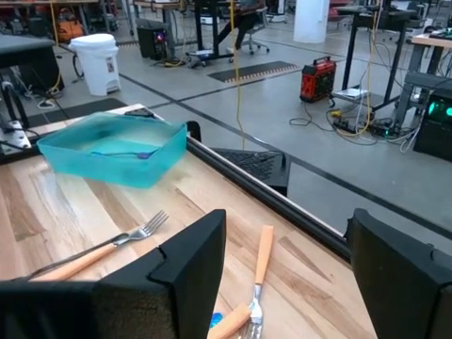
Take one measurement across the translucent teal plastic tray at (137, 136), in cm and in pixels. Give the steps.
Physical size ≈ 27.7 cm
Edges: (47, 135), (179, 159)
Size in pixels = √((179 − 47)² + (159 − 135)²) = 134 px
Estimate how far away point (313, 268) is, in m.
0.438
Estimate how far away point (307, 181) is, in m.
2.189
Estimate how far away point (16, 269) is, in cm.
42.4
